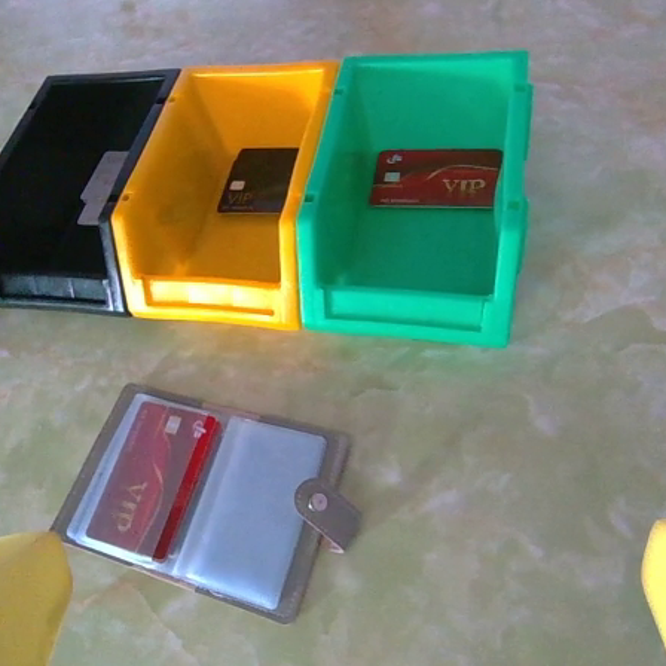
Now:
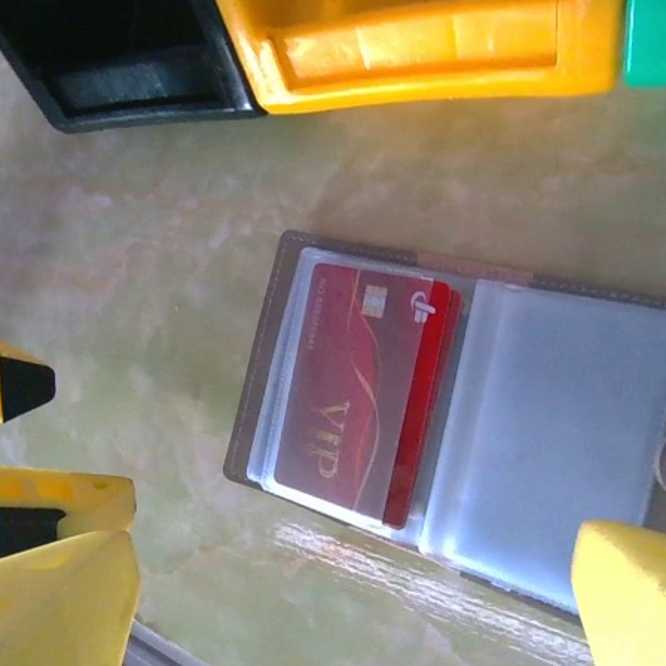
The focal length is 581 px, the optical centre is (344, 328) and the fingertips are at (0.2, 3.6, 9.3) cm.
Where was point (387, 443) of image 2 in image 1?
[164, 508]
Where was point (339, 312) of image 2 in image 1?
[151, 430]
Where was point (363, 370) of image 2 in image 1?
[158, 465]
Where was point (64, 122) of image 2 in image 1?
out of view
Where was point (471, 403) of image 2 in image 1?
[216, 484]
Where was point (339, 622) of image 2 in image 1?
[108, 641]
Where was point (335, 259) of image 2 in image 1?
[154, 400]
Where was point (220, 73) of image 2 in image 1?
[110, 290]
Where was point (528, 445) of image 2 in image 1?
[243, 507]
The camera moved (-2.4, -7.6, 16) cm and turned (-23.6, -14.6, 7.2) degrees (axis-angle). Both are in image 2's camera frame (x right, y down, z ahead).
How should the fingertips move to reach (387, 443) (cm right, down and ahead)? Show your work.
In image 1: (164, 508)
Lens distortion: small
Corrected for the turn = (164, 508) rotated by (23.6, 14.6, -7.2) degrees = (330, 270)
Parallax in y = 270 - 443 = -173 px
Pixels from centre = 270 - 328 = -58 px
Depth = (focal length × move down - pixels from centre × move ahead) / parallax = (581 × (-7.6) - (-58) × 16) / (-173) = (-4415.6 - (-928)) / (-173) = -3487.6 / (-173) = 20.2 cm
Right of the camera = (x - centre x) × depth / focal length = (387 - 344) × 20.2 / 581 = 1.5 cm
Down from the camera = (y - centre y) × depth / focal length = (443 - 328) × 20.2 / 581 = 4.0 cm
Offset = (right, down, depth) - fingertips = (1.5, 4.0, 20.2) - (0.2, 3.6, 9.3) = (1.3, 0.4, 10.9) cm
Is that point where the fingertips would close? no
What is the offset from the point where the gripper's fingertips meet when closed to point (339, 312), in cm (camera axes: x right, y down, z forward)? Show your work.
In image 1: (151, 430)
Lens distortion: small
Corrected for the turn = (151, 430) rotated by (23.6, 14.6, -7.2) degrees = (305, 201)
Parallax in y = 201 - 312 = -111 px
Pixels from centre = 201 - 328 = -127 px
Depth = (focal length × move down - pixels from centre × move ahead) / parallax = (581 × (-7.6) - (-127) × 16) / (-111) = (-4415.6 - (-2032)) / (-111) = -2383.6 / (-111) = 21.5 cm
Right of the camera = (x - centre x) × depth / focal length = (339 - 344) × 21.5 / 581 = -0.2 cm
Down from the camera = (y - centre y) × depth / focal length = (312 - 328) × 21.5 / 581 = -0.6 cm
Offset = (right, down, depth) - fingertips = (-0.2, -0.6, 21.5) - (0.2, 3.6, 9.3) = (-0.4, -4.2, 12.2) cm
Is that point where the fingertips would close? no
